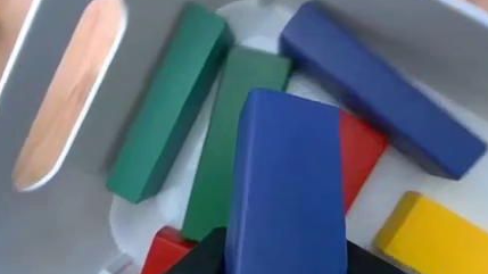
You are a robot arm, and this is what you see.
Q1. In a depth map from this camera where larger values mean farther, would the yellow bar at [474, 259] have a smaller value than the long blue bar at [286, 214]?
A1. No.

Q2. Which vertical rule-of-thirds line is the yellow bar at [474, 259] nearer to: left or right?
A2. Right.

Q3. In a pixel editor, which arrow, left or right, would you hold to drag a marker placed on the long blue bar at [286, 214] over to the dark blue bar at [383, 88]?
A3. Right.

Q4. If a robot cleared objects in order of distance from the camera, nearest first, would the dark blue bar at [383, 88] be cleared before the long blue bar at [286, 214]?
A4. No.

Q5. From the viewpoint of someone facing the lens, which side is the yellow bar at [474, 259] on when compared to the dark blue bar at [383, 88], left or right?
A5. Left.

